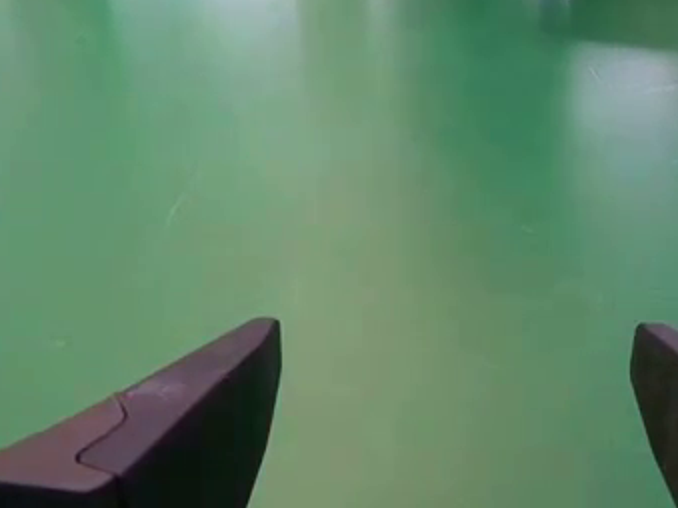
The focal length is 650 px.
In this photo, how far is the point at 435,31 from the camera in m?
0.32

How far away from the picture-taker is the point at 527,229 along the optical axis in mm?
229

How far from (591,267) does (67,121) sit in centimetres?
22.8

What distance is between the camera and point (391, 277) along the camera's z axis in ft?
0.73

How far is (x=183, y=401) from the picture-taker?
7.5 cm

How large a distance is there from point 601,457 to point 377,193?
12.3 cm

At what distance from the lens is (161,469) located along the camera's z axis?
0.222 feet

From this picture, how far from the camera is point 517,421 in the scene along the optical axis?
7.25 inches

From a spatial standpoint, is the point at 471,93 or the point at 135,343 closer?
the point at 135,343

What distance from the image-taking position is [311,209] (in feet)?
0.81

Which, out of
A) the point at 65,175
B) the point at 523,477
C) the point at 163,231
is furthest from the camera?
the point at 65,175

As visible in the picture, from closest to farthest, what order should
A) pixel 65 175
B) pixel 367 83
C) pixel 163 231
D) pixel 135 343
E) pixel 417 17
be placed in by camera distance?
pixel 135 343
pixel 163 231
pixel 65 175
pixel 367 83
pixel 417 17

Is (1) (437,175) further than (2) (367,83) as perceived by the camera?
No

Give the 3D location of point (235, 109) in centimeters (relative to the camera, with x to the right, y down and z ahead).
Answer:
(-4.5, -6.4, 28.9)

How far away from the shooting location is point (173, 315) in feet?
0.72

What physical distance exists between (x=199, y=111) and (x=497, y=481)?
0.20 metres

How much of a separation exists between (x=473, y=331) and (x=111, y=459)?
0.15 metres

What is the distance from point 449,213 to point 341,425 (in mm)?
90

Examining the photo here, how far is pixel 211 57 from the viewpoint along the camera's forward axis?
12.50 inches

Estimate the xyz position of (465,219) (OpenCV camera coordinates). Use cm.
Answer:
(4.7, -1.3, 23.5)

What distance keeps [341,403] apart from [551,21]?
0.23 metres

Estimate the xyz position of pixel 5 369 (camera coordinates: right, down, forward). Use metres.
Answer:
(-0.104, 0.036, 0.214)

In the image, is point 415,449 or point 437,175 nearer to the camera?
point 415,449
